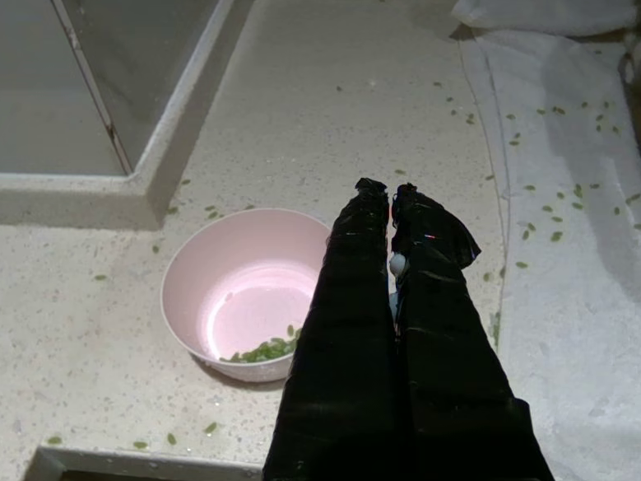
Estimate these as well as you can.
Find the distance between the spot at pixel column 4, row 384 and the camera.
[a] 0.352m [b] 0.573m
a

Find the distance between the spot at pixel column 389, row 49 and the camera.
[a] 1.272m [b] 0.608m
b

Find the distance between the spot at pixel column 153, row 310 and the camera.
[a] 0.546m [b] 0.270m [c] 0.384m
c

